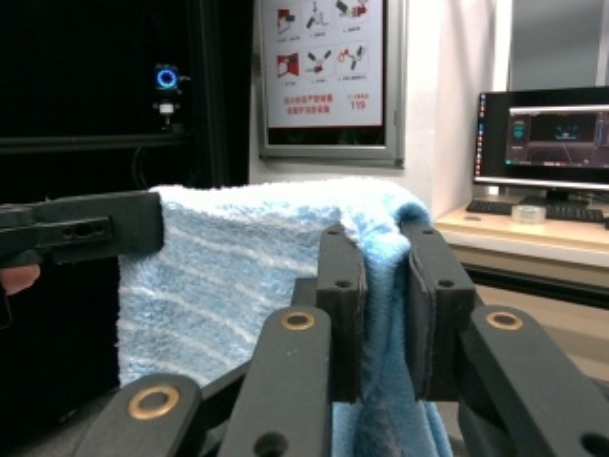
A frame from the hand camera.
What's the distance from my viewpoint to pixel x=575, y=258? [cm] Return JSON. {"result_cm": 106.4}
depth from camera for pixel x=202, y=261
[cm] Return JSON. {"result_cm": 16.9}
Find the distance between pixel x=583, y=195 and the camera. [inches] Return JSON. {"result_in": 58.8}
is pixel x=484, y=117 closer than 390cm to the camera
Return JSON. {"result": true}
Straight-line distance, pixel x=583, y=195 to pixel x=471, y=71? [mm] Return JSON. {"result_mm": 645}
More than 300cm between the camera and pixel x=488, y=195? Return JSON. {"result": false}
